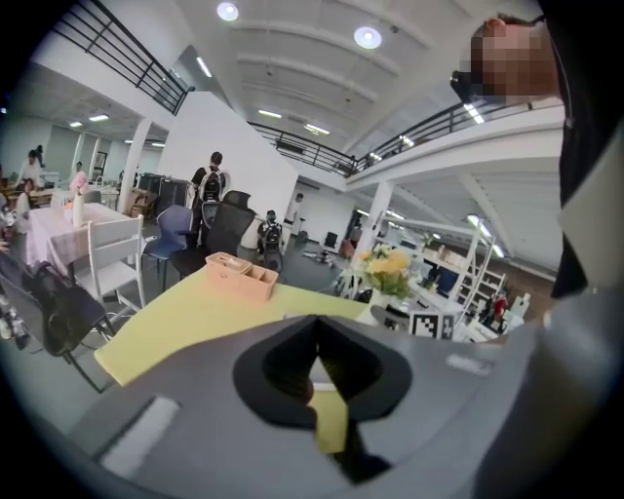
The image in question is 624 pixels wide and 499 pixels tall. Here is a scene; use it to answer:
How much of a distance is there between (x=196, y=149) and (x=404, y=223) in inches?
195.15

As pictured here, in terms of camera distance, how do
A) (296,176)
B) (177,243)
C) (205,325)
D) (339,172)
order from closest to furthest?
(205,325), (177,243), (296,176), (339,172)

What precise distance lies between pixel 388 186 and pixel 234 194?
292.4 cm

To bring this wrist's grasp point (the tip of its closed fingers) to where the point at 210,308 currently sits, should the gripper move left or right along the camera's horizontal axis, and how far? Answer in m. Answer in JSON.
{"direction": "left", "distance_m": 0.381}

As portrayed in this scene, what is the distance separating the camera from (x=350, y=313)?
0.712 m

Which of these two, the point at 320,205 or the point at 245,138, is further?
the point at 320,205

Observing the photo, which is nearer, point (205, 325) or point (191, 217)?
point (205, 325)

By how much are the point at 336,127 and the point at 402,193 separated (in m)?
5.648

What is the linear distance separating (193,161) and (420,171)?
488.2 cm

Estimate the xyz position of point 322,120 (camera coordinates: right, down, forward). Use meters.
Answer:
(0.381, -6.285, 6.106)

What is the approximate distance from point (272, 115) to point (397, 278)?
358.54 inches

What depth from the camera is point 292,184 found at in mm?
3450

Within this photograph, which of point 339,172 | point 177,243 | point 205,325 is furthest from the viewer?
point 339,172

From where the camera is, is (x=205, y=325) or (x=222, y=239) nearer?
(x=205, y=325)

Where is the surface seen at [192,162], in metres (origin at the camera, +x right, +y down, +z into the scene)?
(-3.054, -2.066, 2.757)

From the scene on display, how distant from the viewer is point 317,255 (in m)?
4.234

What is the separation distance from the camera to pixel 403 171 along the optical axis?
2310 mm

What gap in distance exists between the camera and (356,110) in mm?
4877

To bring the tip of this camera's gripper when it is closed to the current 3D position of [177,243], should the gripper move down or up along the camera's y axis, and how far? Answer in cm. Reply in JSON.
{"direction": "up", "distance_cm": 6.9}

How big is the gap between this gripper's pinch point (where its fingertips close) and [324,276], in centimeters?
310.7

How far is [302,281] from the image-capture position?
2675 millimetres

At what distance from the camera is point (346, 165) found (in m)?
5.328

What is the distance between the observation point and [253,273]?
69.3 centimetres

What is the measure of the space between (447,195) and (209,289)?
14.723 feet

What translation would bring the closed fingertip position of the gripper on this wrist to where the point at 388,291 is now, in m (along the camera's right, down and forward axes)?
(0.195, 0.077, 0.259)

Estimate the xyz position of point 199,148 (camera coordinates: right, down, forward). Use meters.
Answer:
(-2.871, -2.398, 2.707)

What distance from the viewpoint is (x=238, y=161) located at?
304.2 cm
